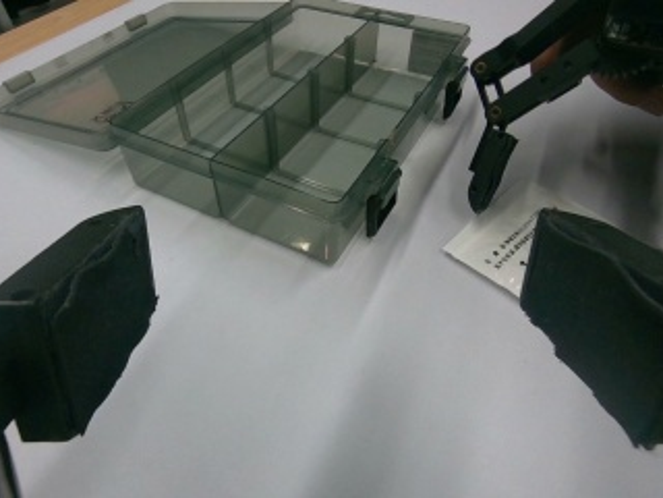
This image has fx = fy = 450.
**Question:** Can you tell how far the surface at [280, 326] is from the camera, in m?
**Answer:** 0.190 meters

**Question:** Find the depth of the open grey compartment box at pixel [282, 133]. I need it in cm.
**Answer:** 25.4 centimeters

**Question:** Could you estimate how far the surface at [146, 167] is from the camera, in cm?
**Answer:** 22.8 centimeters

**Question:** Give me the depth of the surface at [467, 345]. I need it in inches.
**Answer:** 7.3 inches

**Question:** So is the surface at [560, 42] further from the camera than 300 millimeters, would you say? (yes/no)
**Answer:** No

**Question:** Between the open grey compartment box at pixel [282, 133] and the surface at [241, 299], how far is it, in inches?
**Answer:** 4.1 inches

